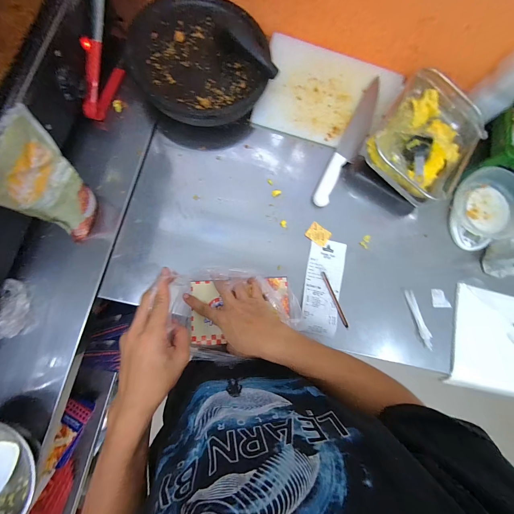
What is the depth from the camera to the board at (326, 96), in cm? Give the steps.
Opposite edges: (270, 44), (404, 83)
True span across the line of sight ≈ 32.9 cm
Span in the image = √((404 − 270)² + (83 − 44)²) = 140 px
Focal length ≈ 250 px
Distance = focal length × true span ÷ span in the image = 250 × 32.9 ÷ 140 = 58.8 cm
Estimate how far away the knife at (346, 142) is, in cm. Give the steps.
Opposite edges: (379, 82), (318, 207)
True span across the line of sight ≈ 32.3 cm
Span in the image = √((379 − 318)² + (207 − 82)²) = 139 px
Distance = focal length × true span ÷ span in the image = 250 × 32.3 ÷ 139 = 58.1 cm
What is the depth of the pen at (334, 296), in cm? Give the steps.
Opposite edges: (322, 271), (347, 328)
True span across the line of sight ≈ 13.3 cm
Span in the image = √((347 − 322)² + (328 − 271)²) = 62 px
Distance = focal length × true span ÷ span in the image = 250 × 13.3 ÷ 62 = 53.6 cm
